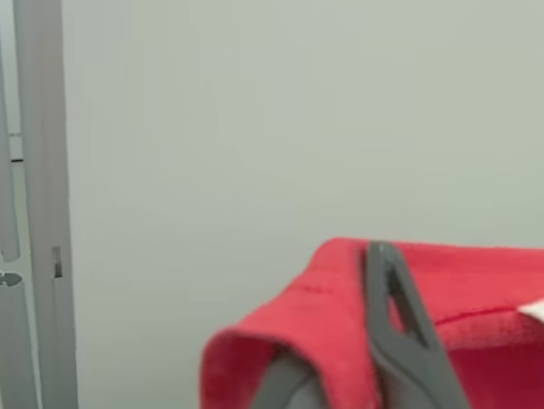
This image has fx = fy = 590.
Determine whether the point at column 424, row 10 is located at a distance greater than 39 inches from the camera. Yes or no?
No.

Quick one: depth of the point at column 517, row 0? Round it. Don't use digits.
Thirty-one inches.

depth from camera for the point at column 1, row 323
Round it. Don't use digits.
Twenty-four inches.

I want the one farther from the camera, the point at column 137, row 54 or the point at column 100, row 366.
The point at column 100, row 366.

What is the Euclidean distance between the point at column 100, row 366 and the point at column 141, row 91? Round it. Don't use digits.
Twelve inches.

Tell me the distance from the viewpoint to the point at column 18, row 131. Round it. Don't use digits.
Twenty-one inches.

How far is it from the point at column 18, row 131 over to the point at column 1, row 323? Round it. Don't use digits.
Eight inches.

